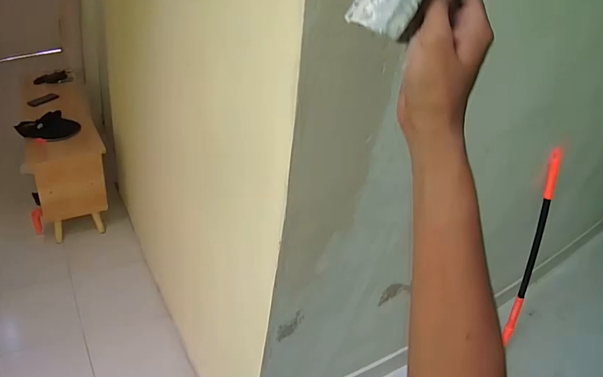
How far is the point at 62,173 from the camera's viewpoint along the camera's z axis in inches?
56.33

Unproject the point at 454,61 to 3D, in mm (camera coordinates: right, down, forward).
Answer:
(111, -88, 289)

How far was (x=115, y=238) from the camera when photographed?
1.675m

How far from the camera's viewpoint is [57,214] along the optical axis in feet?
4.954

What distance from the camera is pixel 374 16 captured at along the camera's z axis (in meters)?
0.302

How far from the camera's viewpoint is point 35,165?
1410mm

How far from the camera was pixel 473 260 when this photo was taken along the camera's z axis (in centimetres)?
31.3

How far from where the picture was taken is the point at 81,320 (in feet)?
4.204

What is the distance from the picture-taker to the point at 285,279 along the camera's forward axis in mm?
649

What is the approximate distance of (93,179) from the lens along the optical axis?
146.9cm

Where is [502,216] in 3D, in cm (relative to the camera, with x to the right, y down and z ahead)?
(49.0, 6.4, 98.6)

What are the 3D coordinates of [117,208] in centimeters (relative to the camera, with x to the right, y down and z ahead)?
(-81.4, 8.8, 184.3)
